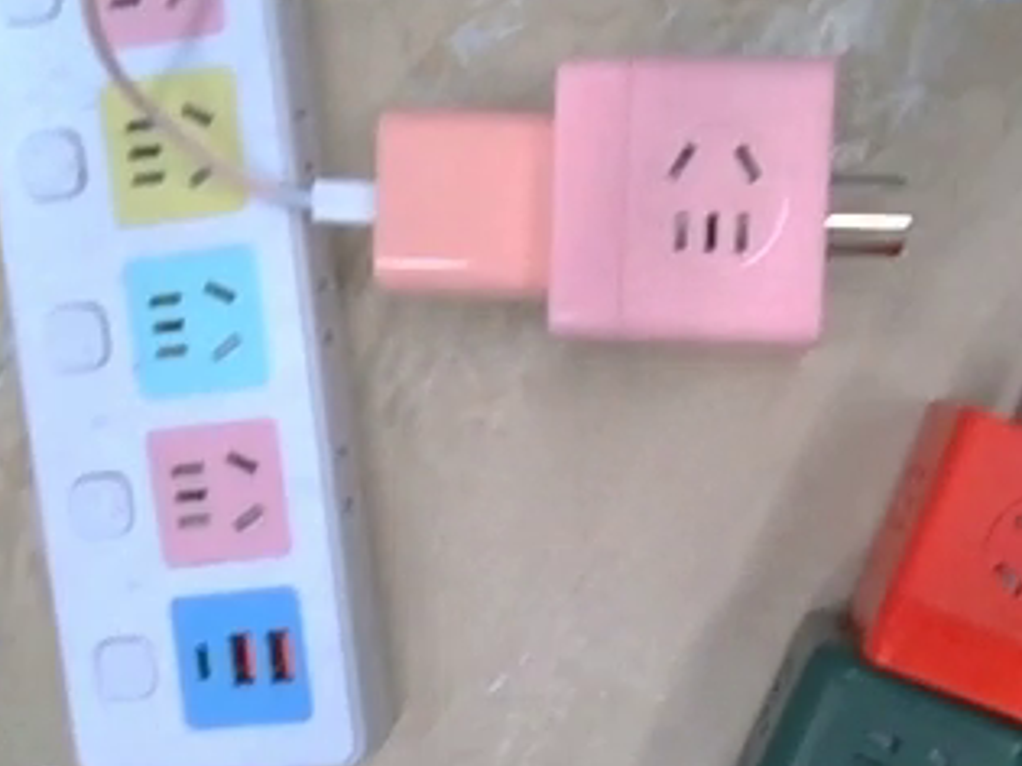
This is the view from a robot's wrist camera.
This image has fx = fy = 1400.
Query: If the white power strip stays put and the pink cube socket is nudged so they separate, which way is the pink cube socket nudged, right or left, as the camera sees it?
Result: Right.
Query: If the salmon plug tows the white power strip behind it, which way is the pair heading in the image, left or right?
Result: Right.
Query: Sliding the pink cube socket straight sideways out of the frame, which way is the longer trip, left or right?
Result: Left.
